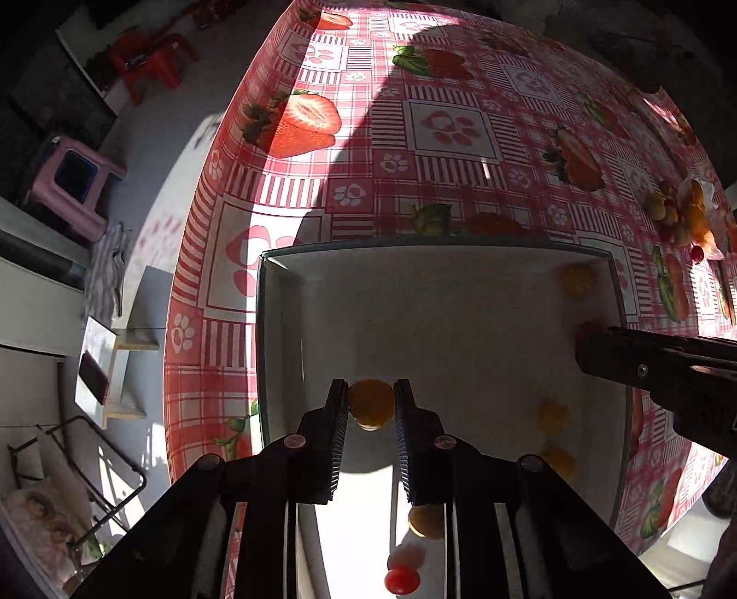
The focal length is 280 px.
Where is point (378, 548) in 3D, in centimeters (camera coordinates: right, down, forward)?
(0.4, 13.8, 12.7)

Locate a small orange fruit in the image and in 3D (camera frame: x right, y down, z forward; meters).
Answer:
(371, 408), at (0.000, 0.039, 0.115)

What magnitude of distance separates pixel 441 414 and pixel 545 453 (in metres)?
0.078

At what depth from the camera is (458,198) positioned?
0.172m

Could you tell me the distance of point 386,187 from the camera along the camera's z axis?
0.172 meters

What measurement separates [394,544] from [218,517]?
4.93 inches

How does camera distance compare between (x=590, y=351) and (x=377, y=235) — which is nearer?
(x=590, y=351)

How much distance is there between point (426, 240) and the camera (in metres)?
0.129

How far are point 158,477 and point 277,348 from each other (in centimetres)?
94.7

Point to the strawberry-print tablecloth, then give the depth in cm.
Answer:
[451,129], 18.6 cm

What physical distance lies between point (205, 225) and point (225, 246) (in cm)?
1.8

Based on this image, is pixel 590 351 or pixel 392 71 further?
pixel 392 71

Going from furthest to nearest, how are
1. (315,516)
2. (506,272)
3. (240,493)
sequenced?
(506,272) → (315,516) → (240,493)

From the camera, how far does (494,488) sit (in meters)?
0.063

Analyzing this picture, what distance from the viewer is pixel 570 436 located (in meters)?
0.141

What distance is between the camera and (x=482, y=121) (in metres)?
0.190

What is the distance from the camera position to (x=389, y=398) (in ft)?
0.385

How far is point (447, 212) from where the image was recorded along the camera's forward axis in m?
0.170

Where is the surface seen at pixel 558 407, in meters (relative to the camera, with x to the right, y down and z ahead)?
(0.108, 0.054, 0.134)

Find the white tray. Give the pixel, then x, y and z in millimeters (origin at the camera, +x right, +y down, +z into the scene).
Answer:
(285, 322), at (-47, 5, 151)
